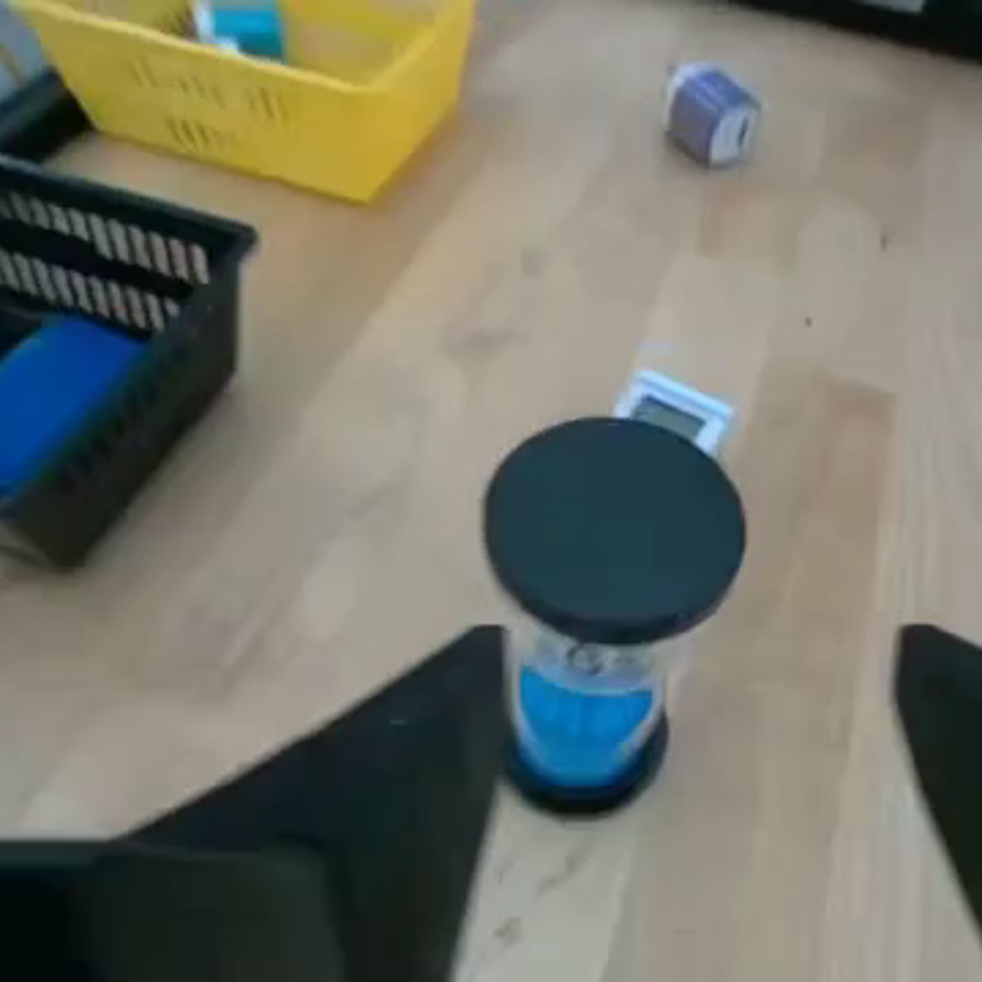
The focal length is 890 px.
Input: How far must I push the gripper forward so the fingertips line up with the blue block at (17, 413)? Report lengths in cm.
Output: 14.8 cm
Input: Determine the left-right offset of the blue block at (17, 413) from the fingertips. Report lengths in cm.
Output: left: 18.3 cm
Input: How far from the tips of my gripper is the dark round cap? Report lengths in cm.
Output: 4.4 cm
